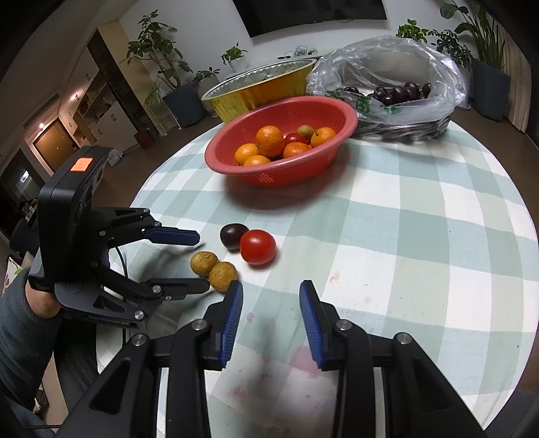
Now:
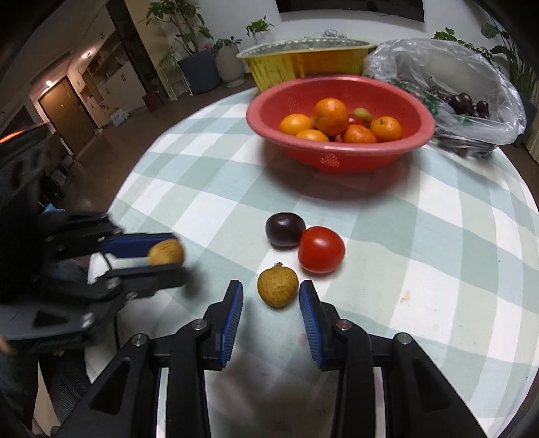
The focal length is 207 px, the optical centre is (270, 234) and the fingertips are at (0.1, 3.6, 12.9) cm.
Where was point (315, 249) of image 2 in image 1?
[251, 246]
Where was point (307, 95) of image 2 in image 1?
[259, 123]
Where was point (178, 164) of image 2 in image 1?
[164, 199]
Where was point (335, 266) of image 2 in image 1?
[268, 258]
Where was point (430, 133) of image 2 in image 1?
[347, 132]
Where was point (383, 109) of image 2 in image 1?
[322, 121]
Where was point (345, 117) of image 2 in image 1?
[280, 139]
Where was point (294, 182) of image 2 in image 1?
[247, 200]
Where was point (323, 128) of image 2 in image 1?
[264, 153]
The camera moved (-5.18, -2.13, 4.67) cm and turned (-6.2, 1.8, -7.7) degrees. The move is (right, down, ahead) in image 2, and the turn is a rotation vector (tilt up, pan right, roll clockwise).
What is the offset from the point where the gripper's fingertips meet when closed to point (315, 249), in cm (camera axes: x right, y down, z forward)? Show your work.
Match in image 1: (251, 246)
Lens distortion: small
Corrected for the turn = (251, 246) rotated by (6.2, -1.8, 7.7) degrees = (244, 221)
Shift in x = 244 - 315 = -71 px
Pixels from centre = 244 - 270 = -26 px
Depth = (focal length · move right - pixels from centre · move ahead) / shift = (207 · (-5.18) - (-26) · 4.67) / (-71) = (-1072.26 - (-121.42)) / (-71) = -950.84 / (-71) = 13.4 cm
Right of the camera = (x - centre x) · depth / focal length = (315 - 270) · 13.4 / 207 = 2.9 cm
Down from the camera = (y - centre y) · depth / focal length = (249 - 234) · 13.4 / 207 = 1.0 cm
From the fingertips = (right, down, depth) - fingertips = (2.9, 1.0, 13.4) - (0.1, 3.6, 12.9) = (2.8, -2.6, 0.5) cm
Would closing now pinch that exact spot? no
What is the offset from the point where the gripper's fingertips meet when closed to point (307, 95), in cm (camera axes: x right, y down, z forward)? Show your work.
Match in image 1: (259, 123)
Lens distortion: too large to triangulate
Estimated depth ≈ 23.1 cm
Right of the camera ≈ 5.0 cm
Down from the camera ≈ -18.9 cm
From the fingertips = (right, down, depth) - fingertips = (5.0, -18.9, 23.1) - (0.1, 3.6, 12.9) = (4.9, -22.5, 10.2) cm
Would closing now pinch that exact spot? no
